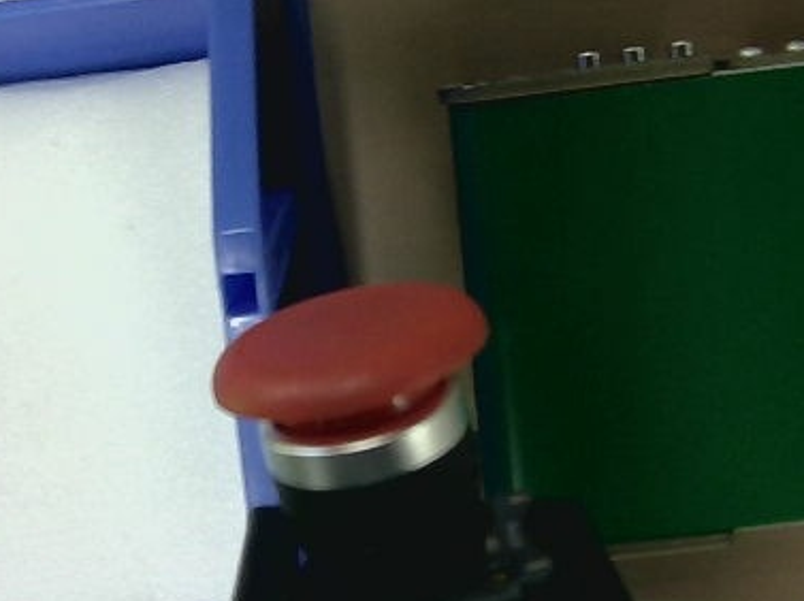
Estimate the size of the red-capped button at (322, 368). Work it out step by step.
Real span ~ 4.2 cm
Edges: (218, 398), (485, 322)
Span in the image = sqrt((485 - 218)**2 + (398 - 322)**2) = 278 px
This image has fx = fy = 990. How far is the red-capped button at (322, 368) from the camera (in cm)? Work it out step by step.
Distance from the camera = focal length * real span / span in the image = 990 * 4.2 / 278 = 15.0 cm
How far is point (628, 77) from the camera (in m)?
0.303
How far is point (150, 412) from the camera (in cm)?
36.1
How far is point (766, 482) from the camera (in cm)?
32.6
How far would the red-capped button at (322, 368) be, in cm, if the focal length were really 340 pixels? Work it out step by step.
Distance from the camera = focal length * real span / span in the image = 340 * 4.2 / 278 = 5.1 cm
